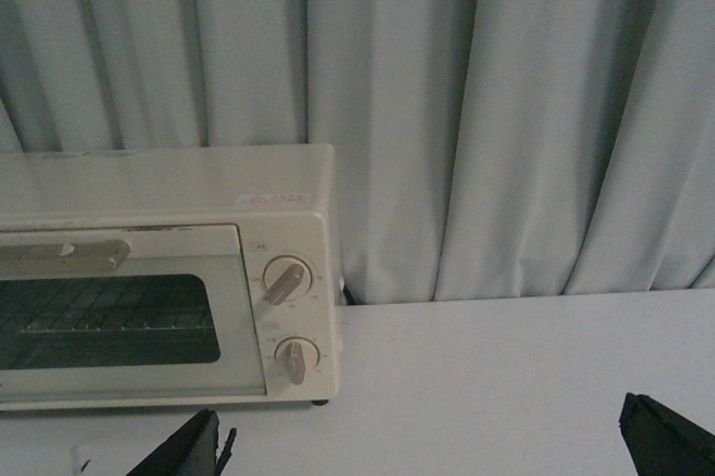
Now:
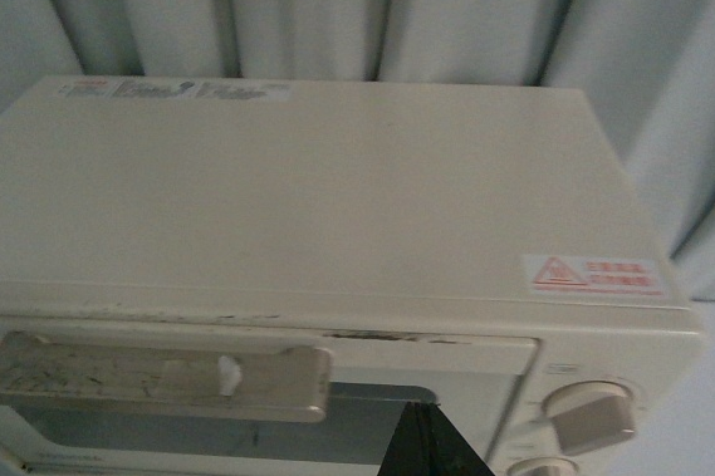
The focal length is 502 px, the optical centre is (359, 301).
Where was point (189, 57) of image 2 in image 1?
[90, 138]
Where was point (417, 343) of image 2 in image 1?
[172, 231]
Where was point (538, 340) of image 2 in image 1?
[235, 225]
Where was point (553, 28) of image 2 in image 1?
[303, 110]
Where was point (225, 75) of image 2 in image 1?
[113, 148]
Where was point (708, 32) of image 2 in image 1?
[379, 104]
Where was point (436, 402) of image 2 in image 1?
[204, 287]
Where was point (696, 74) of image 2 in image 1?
[386, 128]
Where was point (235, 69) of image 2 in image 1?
[121, 146]
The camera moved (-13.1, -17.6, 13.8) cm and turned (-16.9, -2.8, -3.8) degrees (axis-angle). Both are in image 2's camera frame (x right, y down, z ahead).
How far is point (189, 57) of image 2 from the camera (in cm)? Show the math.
Same point in image 1: (90, 138)
Lens distortion: small
With the camera's turn undone = (90, 138) rotated by (16.9, 2.8, 3.8) degrees = (99, -62)
Parallax in y = -62 − 57 = -119 px
Pixels from centre = -62 − 301 = -363 px
Depth = (focal length × move down − pixels from centre × move ahead) / parallax = (502 × (-17.6) − (-363) × 13.8) / (-119) = (-8835.2 − (-5009.4)) / (-119) = -3825.8 / (-119) = 32.1 cm
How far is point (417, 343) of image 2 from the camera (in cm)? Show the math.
Same point in image 1: (172, 231)
Lens distortion: small
With the camera's turn undone = (172, 231) rotated by (16.9, 2.8, 3.8) degrees = (194, 59)
Parallax in y = 59 − 343 = -284 px
Pixels from centre = 59 − 301 = -242 px
Depth = (focal length × move down − pixels from centre × move ahead) / parallax = (502 × (-17.6) − (-242) × 13.8) / (-284) = (-8835.2 − (-3339.6)) / (-284) = -5495.6 / (-284) = 19.4 cm
